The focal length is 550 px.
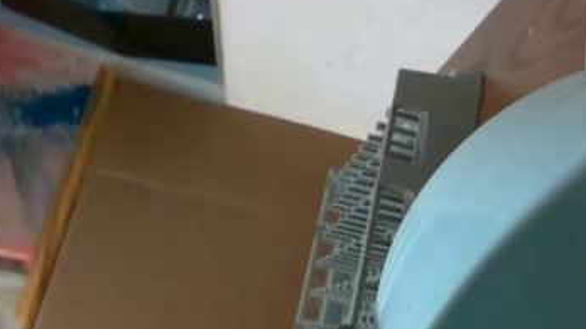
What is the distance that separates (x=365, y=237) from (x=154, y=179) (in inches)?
29.20

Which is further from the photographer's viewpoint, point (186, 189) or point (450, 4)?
point (186, 189)

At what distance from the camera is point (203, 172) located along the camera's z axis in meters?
1.22

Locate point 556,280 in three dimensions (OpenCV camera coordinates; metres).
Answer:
(0.060, 0.026, 0.117)

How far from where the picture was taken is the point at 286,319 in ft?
3.85

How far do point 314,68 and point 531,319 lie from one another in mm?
859

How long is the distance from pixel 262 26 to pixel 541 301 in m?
0.80

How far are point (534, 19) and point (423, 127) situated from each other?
16.3cm

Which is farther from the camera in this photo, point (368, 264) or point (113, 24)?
point (113, 24)

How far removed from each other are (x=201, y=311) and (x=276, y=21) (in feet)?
2.08

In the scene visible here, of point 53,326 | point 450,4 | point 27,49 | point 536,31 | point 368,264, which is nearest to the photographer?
point 536,31

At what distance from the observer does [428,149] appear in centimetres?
59.6

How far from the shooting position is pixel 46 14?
3.967ft

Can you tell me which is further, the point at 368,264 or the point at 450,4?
the point at 450,4

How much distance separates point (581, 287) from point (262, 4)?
29.27 inches

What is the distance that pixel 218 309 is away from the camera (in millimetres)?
1166

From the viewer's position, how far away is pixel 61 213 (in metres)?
1.18

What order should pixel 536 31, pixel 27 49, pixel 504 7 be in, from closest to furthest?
1. pixel 536 31
2. pixel 504 7
3. pixel 27 49

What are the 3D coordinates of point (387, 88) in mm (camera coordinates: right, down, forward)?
(167, -132, 942)

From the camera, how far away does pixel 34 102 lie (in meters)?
1.23

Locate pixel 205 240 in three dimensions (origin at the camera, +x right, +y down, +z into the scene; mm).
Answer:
(-180, 161, 1191)

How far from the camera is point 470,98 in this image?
613 mm

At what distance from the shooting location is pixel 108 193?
1199 mm
